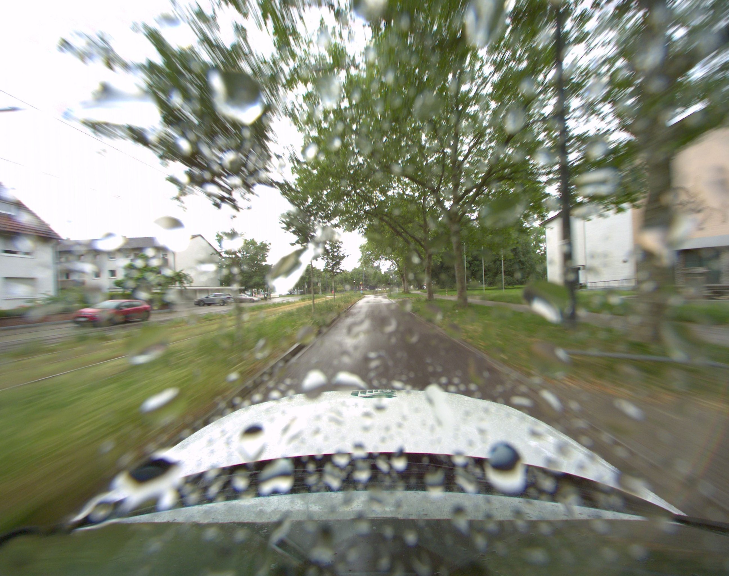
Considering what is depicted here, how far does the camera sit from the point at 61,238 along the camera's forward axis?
69.0ft

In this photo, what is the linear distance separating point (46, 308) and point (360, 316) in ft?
62.5

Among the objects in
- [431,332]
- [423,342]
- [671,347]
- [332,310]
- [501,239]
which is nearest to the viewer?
[671,347]

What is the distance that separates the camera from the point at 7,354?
313 inches

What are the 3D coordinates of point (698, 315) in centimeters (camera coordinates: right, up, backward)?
(1042, -92, -865)

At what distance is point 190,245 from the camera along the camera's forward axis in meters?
45.1

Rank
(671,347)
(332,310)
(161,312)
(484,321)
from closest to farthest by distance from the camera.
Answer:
(671,347) < (484,321) < (332,310) < (161,312)

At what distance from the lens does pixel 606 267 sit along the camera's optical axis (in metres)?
28.1

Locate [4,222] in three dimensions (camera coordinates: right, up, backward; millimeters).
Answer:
(-24524, 4266, -18308)

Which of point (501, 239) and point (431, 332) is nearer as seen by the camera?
point (431, 332)

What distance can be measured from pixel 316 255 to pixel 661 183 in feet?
40.1

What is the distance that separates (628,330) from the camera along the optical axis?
5.04m

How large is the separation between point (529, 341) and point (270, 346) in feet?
20.1

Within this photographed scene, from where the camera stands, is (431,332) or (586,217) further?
(586,217)

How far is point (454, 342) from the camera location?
757 centimetres

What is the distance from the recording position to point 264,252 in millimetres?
51320

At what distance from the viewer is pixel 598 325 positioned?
8.44 meters

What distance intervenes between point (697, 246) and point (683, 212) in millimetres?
3185

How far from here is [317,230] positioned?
1366cm

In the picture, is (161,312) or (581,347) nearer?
(581,347)

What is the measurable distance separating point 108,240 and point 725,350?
217 feet

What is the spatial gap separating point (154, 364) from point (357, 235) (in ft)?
72.5

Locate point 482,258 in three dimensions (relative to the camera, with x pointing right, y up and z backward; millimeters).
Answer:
(20586, 5061, -49648)
